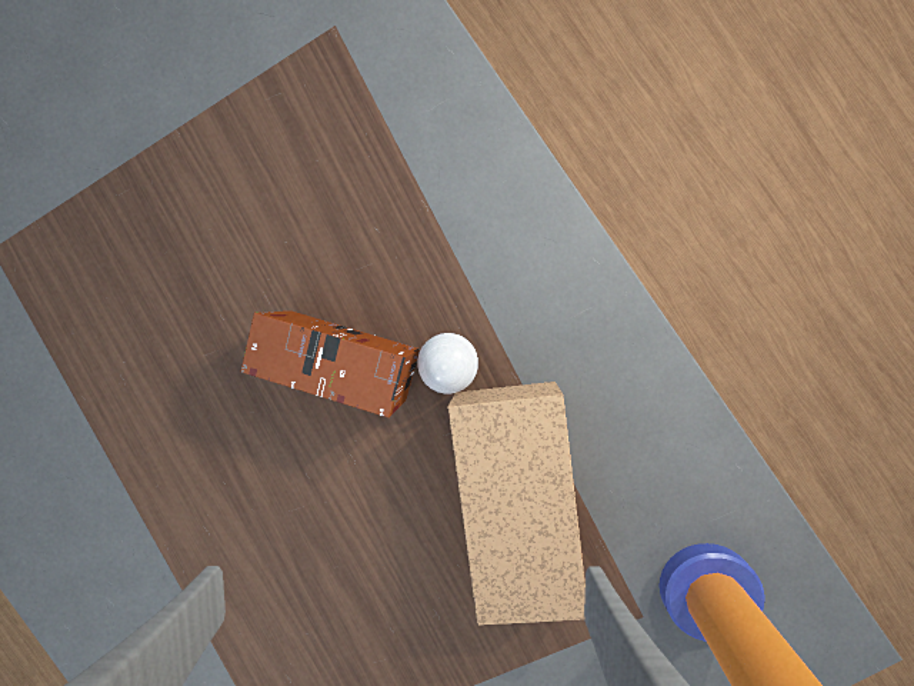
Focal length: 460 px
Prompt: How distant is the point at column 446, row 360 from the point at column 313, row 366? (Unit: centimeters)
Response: About 11.6 centimeters

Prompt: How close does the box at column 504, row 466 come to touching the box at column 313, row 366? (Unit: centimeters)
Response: About 4.6 centimeters

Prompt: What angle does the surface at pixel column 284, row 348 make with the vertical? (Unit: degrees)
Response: About 90 deg

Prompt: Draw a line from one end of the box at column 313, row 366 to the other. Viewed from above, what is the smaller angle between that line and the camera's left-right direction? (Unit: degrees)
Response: About 16 deg

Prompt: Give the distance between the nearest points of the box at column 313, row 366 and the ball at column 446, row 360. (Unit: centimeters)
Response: About 0.5 centimeters

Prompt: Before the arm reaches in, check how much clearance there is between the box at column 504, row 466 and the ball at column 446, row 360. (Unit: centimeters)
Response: About 0.5 centimeters

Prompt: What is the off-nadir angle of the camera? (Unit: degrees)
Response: About 8 deg

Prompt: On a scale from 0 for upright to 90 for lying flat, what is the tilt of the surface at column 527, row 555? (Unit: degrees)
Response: About 90 deg

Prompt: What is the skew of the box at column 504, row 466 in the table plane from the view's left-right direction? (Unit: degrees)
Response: About 82 deg

